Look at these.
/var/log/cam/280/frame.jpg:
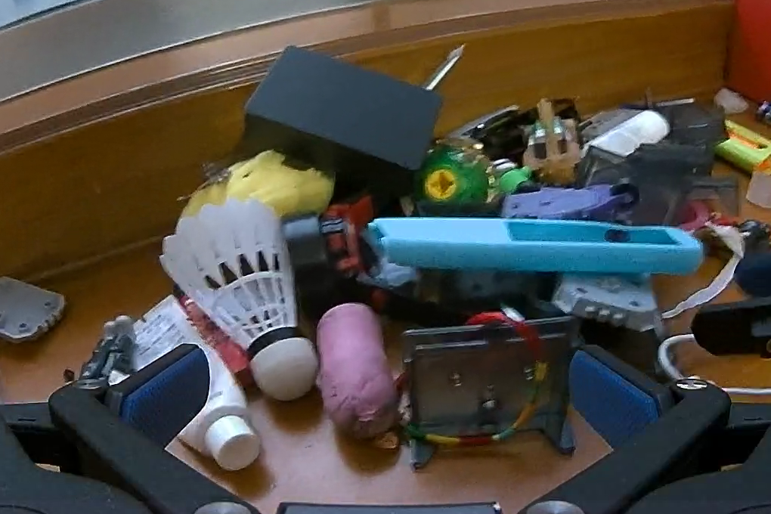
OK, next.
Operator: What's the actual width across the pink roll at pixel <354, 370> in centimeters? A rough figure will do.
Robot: Maybe 3cm.
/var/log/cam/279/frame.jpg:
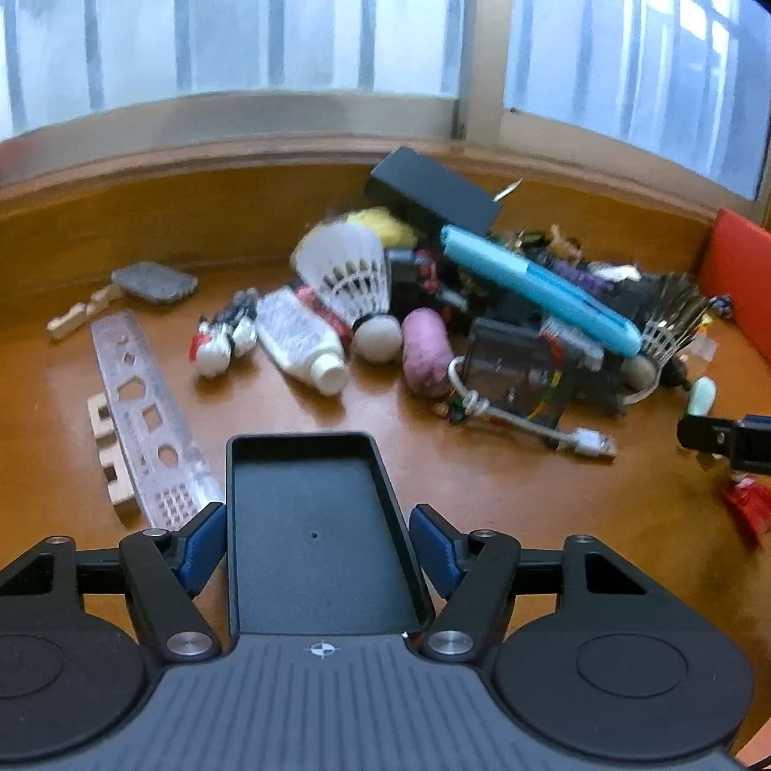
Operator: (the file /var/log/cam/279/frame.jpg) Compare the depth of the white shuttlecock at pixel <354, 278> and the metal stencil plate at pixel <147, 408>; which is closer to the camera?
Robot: The metal stencil plate is nearer.
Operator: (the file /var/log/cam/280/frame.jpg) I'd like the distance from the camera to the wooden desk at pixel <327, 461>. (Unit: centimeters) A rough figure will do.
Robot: Its depth is about 20cm.
